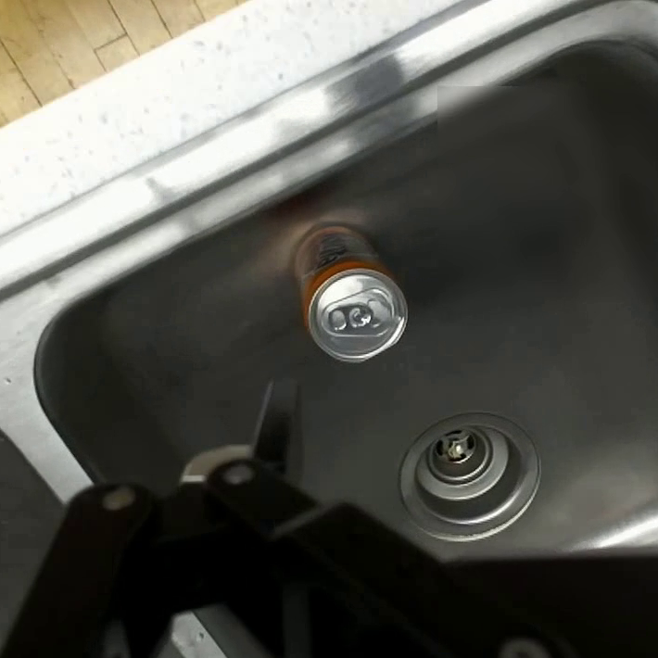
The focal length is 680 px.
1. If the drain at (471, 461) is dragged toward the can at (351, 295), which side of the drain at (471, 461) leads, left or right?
left
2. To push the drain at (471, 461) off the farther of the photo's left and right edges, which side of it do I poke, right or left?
right
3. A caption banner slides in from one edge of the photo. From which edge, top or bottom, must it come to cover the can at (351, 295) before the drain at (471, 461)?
top
